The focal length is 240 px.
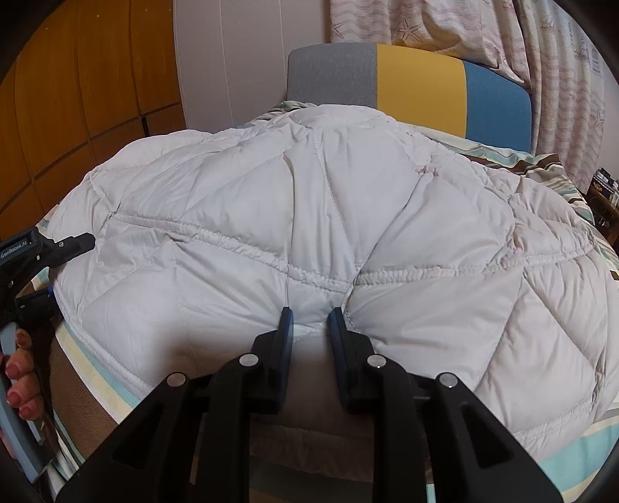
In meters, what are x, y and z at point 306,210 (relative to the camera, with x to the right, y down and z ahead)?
(-0.002, -0.026, 0.123)

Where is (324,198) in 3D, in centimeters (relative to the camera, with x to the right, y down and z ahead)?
(0.8, -3.3, 12.7)

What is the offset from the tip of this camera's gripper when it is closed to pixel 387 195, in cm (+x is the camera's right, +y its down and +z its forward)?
(4.4, -7.4, 0.3)

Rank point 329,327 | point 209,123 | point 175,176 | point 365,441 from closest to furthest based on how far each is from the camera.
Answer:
point 365,441
point 329,327
point 175,176
point 209,123

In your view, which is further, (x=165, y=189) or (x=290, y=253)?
(x=165, y=189)

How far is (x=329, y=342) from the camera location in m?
0.10

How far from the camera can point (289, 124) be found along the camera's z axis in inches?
6.72

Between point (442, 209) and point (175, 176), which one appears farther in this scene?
point (175, 176)

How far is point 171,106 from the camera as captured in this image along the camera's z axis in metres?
1.20

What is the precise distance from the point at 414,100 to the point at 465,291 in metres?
0.95

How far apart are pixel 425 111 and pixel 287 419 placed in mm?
1030

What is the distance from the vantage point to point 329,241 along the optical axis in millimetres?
120

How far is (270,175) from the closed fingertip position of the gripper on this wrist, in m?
0.09

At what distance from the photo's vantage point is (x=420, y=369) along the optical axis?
8.7 centimetres

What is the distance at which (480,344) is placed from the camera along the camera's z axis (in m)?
0.09

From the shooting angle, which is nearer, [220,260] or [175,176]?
[220,260]

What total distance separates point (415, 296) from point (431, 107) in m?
0.97

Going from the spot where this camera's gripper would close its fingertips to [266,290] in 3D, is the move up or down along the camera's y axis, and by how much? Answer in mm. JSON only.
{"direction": "up", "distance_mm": 22}

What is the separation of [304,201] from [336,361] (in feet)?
0.27

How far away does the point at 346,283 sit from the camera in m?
0.12

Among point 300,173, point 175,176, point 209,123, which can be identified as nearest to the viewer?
point 300,173

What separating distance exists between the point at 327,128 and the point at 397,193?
0.243ft

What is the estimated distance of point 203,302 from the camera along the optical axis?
0.353 ft

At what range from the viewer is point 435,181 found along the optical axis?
5.79 inches

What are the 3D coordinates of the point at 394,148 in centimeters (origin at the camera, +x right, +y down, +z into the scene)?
(6.3, -8.2, 15.5)

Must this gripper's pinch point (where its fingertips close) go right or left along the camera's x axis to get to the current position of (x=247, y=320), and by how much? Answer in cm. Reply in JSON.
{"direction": "left", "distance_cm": 3.0}

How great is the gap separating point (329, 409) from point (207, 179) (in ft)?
0.47
